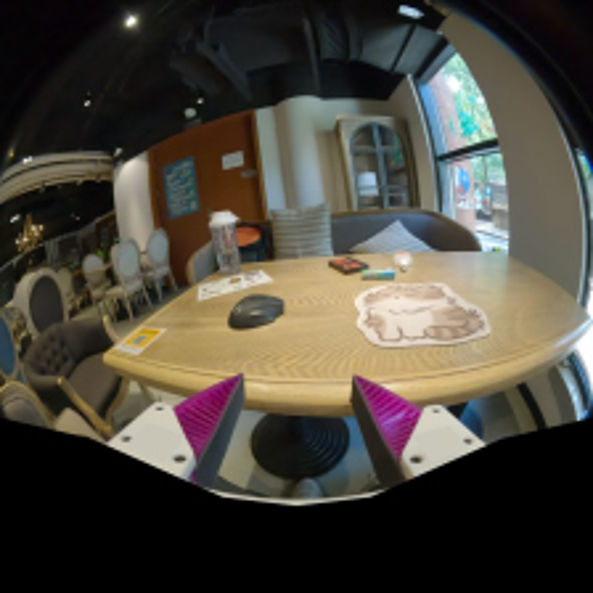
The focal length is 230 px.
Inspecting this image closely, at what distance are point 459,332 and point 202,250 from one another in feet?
5.239

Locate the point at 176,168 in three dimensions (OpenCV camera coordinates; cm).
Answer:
(-190.0, -200.4, 285.9)

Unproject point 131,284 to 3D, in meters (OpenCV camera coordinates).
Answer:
(-2.208, -0.148, 2.498)

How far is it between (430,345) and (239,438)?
985 mm

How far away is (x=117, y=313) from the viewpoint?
2672 millimetres

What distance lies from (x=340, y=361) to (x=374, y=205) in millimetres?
2640

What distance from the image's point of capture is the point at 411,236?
1.443m

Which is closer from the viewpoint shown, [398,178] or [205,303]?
[205,303]

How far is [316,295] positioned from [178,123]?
357.5cm

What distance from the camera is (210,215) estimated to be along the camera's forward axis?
3.174 metres

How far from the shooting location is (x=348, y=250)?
1.667 m

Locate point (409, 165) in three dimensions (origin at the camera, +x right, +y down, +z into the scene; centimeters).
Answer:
(133.3, -154.9, 219.7)

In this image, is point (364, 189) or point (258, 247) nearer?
point (258, 247)

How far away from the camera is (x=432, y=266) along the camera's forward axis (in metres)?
0.607

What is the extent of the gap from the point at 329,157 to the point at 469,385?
9.993ft

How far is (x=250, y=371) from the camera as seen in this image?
0.298 metres

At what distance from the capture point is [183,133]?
2.607 m

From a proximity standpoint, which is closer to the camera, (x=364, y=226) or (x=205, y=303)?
(x=205, y=303)

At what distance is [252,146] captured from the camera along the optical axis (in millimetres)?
2724

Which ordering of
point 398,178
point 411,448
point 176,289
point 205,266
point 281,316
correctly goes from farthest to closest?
point 176,289 > point 398,178 > point 205,266 > point 281,316 > point 411,448

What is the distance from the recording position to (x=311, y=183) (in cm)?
269.1

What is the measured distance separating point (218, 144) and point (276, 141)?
0.888 m

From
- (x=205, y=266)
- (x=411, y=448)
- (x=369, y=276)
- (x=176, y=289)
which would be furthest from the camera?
(x=176, y=289)
